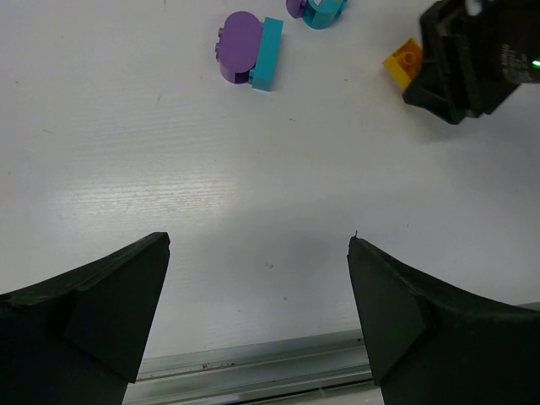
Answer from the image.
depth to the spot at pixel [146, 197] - 34cm
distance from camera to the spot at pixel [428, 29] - 24cm
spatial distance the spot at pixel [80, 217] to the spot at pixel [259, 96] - 23cm
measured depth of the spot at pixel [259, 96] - 36cm
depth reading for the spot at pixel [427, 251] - 38cm
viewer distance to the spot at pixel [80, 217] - 34cm
